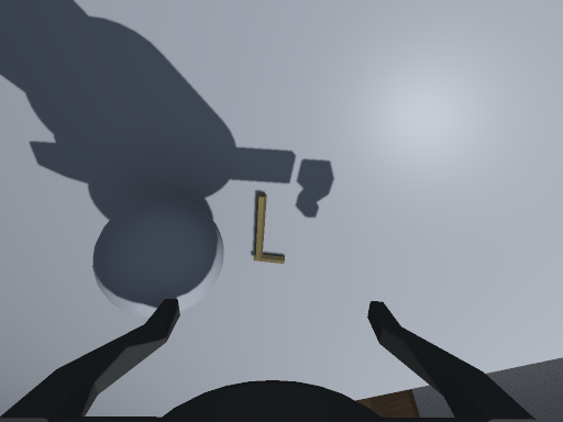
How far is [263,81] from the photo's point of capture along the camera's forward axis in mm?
119

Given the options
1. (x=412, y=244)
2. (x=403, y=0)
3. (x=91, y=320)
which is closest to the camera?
(x=403, y=0)

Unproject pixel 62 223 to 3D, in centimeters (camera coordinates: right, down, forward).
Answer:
(-15.8, 0.9, 18.4)

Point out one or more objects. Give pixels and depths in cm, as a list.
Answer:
- ball (157, 255): 11.6 cm
- hex key (260, 233): 17.0 cm

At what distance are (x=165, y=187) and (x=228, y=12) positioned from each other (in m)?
0.100

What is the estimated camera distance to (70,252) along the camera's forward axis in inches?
7.96

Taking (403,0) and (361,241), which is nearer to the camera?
(403,0)

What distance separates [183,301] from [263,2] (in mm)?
138

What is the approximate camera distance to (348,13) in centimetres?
10.2

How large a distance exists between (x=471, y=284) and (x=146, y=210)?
0.759 ft

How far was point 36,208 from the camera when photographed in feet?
0.578

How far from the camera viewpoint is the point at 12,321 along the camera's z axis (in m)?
0.279

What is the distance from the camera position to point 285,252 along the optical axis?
18.8cm

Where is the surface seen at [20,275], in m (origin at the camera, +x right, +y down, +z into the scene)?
(-0.231, 0.057, 0.225)

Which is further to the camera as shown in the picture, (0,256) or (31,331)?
(31,331)

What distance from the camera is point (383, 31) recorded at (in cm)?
10.5

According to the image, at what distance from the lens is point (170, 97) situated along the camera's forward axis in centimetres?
12.6

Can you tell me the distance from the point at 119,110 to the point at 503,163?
0.670ft
